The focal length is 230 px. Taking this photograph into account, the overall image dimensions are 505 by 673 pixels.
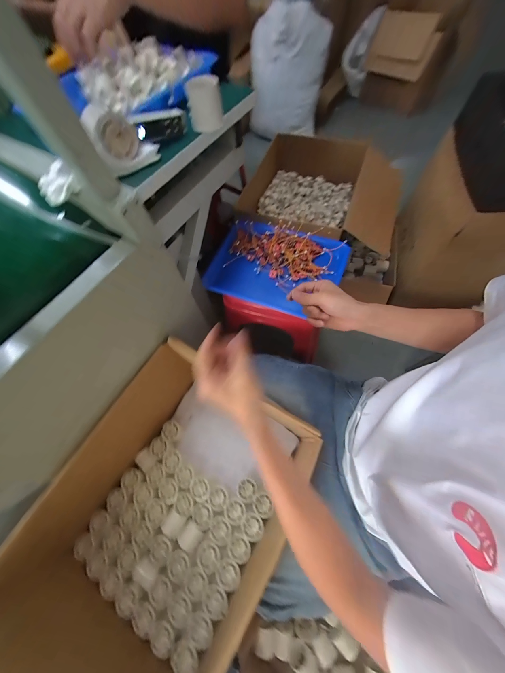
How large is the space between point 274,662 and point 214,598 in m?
0.292

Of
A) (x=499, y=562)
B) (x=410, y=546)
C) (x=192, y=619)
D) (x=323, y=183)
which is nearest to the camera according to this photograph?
(x=499, y=562)

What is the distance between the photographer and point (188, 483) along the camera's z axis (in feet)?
2.108

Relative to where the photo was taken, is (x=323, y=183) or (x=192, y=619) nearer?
(x=192, y=619)

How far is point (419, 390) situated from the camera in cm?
32.1

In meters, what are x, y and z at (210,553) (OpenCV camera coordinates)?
(-0.107, 0.547, 0.576)

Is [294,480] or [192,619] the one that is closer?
[294,480]

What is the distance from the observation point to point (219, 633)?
504mm

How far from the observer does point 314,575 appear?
259 mm

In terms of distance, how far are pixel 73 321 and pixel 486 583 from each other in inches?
27.94

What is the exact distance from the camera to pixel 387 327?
0.391m

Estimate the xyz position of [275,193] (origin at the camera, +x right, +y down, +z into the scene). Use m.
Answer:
(0.111, -0.684, 1.089)

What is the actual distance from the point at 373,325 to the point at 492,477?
0.797 feet

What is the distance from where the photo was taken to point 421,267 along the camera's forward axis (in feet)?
2.796

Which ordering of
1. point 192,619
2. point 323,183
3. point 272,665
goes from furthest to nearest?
1. point 323,183
2. point 272,665
3. point 192,619

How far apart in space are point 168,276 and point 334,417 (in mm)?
520

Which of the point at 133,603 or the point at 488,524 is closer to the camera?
the point at 488,524

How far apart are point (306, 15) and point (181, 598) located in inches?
108.83

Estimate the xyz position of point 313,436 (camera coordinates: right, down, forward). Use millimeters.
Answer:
(118, 192, 438)

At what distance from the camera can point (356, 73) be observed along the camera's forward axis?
5.911 feet

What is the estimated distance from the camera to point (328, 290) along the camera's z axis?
1.313 feet

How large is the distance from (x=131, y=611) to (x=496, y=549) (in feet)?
2.534

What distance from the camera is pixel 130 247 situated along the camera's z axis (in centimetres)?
38.7
